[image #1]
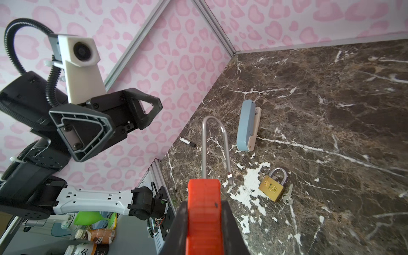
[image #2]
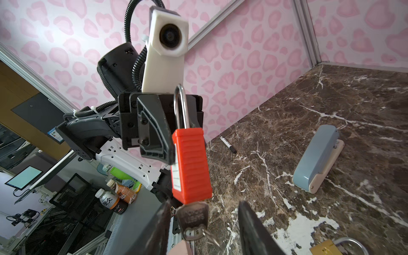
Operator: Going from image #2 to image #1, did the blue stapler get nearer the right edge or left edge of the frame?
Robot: left edge
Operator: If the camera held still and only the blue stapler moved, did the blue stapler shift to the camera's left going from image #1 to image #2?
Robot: no
